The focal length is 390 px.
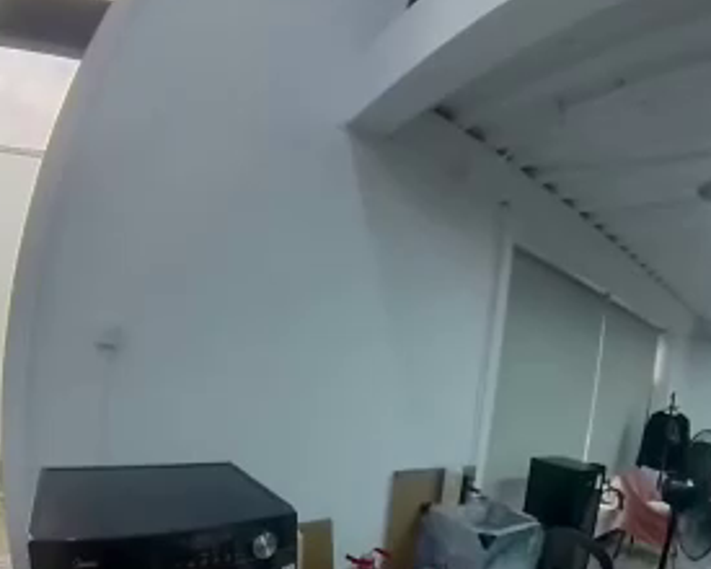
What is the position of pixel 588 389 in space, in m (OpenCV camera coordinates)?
(2.232, 0.932, 3.228)

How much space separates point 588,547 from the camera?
5.784 ft

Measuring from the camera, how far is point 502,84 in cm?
183.4

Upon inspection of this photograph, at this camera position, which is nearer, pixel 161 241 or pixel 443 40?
pixel 443 40

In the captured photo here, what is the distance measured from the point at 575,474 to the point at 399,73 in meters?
2.477

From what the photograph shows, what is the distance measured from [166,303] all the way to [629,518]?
4085 mm

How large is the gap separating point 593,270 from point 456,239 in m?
1.683

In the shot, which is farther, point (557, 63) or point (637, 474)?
point (637, 474)

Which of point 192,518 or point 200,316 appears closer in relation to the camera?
point 192,518

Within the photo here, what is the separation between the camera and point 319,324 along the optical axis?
1821mm

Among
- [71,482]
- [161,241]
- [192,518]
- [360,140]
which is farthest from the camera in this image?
[360,140]

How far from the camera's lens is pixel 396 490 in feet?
6.157

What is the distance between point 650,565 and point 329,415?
11.162 ft

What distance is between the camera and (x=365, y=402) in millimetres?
1885

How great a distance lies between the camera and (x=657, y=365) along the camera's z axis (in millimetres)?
4274

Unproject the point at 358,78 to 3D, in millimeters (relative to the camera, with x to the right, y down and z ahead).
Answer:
(-11, -1071, 2035)

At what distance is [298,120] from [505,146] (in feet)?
4.124

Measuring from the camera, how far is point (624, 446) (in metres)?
3.653

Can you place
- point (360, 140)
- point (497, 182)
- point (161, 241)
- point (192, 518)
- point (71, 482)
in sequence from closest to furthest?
point (192, 518) < point (71, 482) < point (161, 241) < point (360, 140) < point (497, 182)

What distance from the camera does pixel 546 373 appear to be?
2887 mm

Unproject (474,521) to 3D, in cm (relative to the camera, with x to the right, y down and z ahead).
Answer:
(67.5, 137.9, 192.8)

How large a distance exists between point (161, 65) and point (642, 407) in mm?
5615

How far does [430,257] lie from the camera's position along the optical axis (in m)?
2.196
